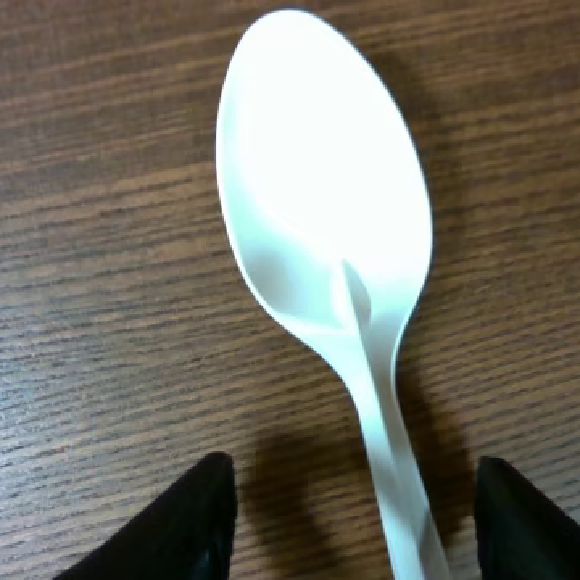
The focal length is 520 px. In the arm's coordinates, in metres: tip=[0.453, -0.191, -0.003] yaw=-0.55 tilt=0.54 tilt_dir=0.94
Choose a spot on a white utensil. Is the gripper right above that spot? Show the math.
White utensil: at (324, 203)
Spot straight below the gripper: (351, 468)
Offset right in the image ≈ -0.007 m
Offset up in the image ≈ 0.051 m
Image right, in the arm's axes = (cos(yaw), sin(yaw)) = (cos(-0.55), sin(-0.55)) = (0.853, -0.523)
Image up, in the arm's axes = (-sin(yaw), cos(yaw)) = (0.523, 0.853)
Move = offset right × image right + offset up × image up = -0.007 × (0.853, -0.523) + 0.051 × (0.523, 0.853) = (0.021, 0.047) m
New position = tip + move = (0.453, -0.191) + (0.021, 0.047) = (0.474, -0.144) m
Length of the move = √(0.021² + 0.047²) = 0.051 m
Lined up (within 0.02 m)? 0.051 ≥ 0.02, so no
